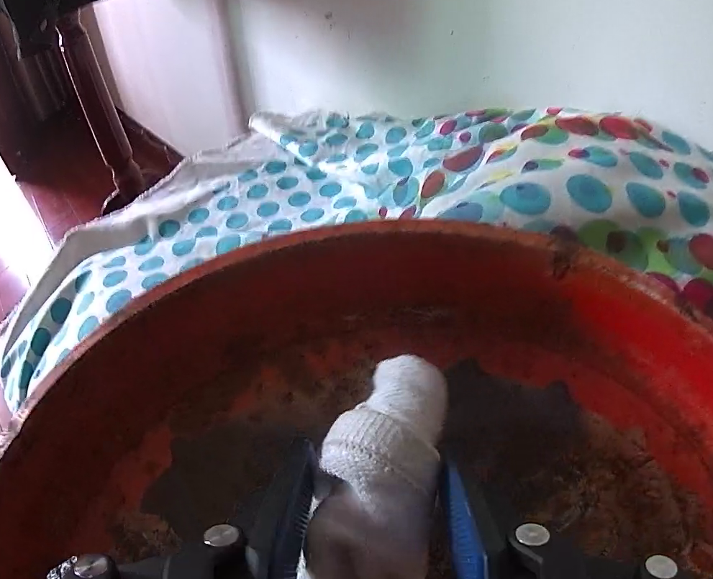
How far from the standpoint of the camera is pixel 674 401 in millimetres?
144

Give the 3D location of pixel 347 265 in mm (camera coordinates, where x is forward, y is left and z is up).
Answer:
(166, 4, 9)

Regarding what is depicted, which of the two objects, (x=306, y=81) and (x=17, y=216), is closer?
(x=306, y=81)

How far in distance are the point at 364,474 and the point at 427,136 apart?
37.2cm

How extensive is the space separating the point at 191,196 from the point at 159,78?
750 mm

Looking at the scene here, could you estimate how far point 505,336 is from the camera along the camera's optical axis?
172 millimetres

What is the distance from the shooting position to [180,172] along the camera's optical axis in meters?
0.498

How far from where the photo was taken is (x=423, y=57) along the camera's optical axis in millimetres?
412

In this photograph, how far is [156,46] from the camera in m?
0.881

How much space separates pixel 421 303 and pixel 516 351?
1.72 inches

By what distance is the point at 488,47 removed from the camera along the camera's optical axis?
0.351 m

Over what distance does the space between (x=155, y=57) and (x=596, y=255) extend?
1.129 meters

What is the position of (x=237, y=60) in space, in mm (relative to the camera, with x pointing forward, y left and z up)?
(671, 205, 398)

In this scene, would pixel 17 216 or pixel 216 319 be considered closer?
pixel 216 319

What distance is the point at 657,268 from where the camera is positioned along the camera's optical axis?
0.187 m

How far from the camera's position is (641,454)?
138 millimetres

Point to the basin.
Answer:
(701, 384)

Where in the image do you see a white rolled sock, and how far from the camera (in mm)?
(377, 499), 96 mm

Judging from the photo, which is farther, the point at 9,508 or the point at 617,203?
the point at 617,203
